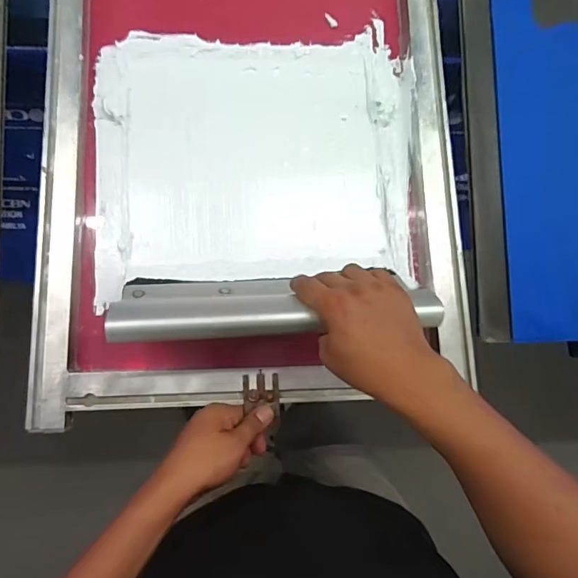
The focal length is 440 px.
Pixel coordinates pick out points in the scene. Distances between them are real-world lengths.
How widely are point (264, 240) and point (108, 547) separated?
335mm

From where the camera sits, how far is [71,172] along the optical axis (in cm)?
47.3

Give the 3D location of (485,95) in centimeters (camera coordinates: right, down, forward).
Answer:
(26.1, -26.1, 61.4)

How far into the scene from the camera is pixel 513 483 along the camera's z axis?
1.103 ft

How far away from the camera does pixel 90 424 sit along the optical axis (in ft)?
2.69

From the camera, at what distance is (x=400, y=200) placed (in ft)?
1.83

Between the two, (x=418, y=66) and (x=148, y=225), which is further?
(x=418, y=66)

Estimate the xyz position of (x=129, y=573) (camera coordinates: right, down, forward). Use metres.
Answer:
(-0.130, 0.230, 0.358)

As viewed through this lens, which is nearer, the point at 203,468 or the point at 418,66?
the point at 203,468

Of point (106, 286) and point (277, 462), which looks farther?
point (277, 462)

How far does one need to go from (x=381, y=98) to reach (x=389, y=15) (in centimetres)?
12.3

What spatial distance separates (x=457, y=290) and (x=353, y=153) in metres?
0.21

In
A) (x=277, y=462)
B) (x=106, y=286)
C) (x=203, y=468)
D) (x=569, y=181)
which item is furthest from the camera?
(x=569, y=181)

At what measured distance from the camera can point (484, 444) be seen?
0.35m

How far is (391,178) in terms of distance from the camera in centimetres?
56.1

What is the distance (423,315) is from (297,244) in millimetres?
167

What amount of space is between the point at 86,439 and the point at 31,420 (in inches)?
16.38

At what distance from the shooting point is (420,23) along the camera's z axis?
567mm

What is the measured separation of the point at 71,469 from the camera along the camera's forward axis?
30.98 inches

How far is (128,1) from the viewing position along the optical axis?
0.53 m

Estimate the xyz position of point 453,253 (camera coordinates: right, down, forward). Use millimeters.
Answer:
(188, -42, 534)

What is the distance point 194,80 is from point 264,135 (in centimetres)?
11.2

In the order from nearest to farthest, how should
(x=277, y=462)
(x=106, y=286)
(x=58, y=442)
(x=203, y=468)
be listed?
1. (x=203, y=468)
2. (x=106, y=286)
3. (x=277, y=462)
4. (x=58, y=442)
